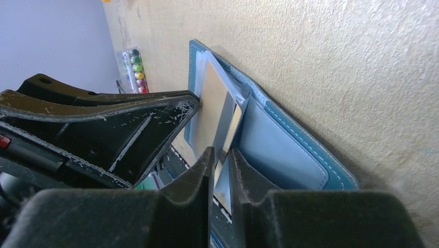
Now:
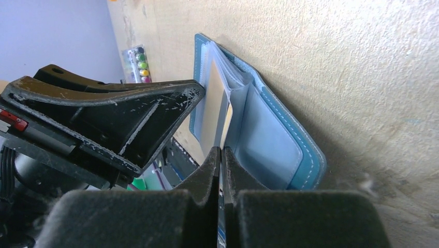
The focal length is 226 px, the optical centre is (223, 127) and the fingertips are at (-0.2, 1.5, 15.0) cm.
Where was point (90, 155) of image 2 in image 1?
[78, 172]
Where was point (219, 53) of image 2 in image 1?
[214, 61]
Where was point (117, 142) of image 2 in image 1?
[107, 157]
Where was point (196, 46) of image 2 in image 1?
[191, 52]
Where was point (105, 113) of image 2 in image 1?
[94, 128]
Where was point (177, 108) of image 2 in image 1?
[171, 122]
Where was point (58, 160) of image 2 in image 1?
[44, 178]
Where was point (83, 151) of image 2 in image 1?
[70, 169]
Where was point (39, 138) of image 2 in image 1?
[24, 154]
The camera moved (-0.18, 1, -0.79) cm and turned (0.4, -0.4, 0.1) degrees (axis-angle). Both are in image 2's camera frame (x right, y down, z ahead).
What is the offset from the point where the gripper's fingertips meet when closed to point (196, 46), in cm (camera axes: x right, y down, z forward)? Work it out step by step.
Same point in image 1: (191, 52)
Lens distortion: small
Corrected for the turn = (191, 52) rotated by (-0.4, 0.4, -0.1) degrees = (193, 54)
Shift in y = 54 - 46 = 8 px, too small to triangulate
Estimated depth ≈ 18.5 cm
Right of the camera = (x - centre x) × depth / focal length = (196 - 223) × 18.5 / 226 = -2.2 cm
Down from the camera = (y - centre y) × depth / focal length = (46 - 127) × 18.5 / 226 = -6.6 cm
Offset = (right, down, depth) - fingertips = (-2.2, -6.6, 18.5) - (-0.2, 1.5, 15.0) = (-2.0, -8.1, 3.5) cm
Between the fingers? no
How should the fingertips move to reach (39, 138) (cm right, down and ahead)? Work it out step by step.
Same point in image 1: (24, 154)
Lens distortion: small
Corrected for the turn = (24, 154) rotated by (-0.4, 0.4, -0.1) degrees = (27, 156)
Shift in y = 156 - 138 = 18 px
Pixels from centre = 156 - 127 = 29 px
Depth = (focal length × move down - pixels from centre × move ahead) / shift = (226 × 1 - 29 × (-0.79)) / 18 = (226 - (-22.91)) / 18 = 248.91 / 18 = 13.8 cm
Right of the camera ≈ -11.4 cm
Down from the camera ≈ 0.6 cm
Offset = (right, down, depth) - fingertips = (-11.4, 0.6, 13.8) - (-0.2, 1.5, 15.0) = (-11.2, -0.9, -1.2) cm
Between the fingers? no
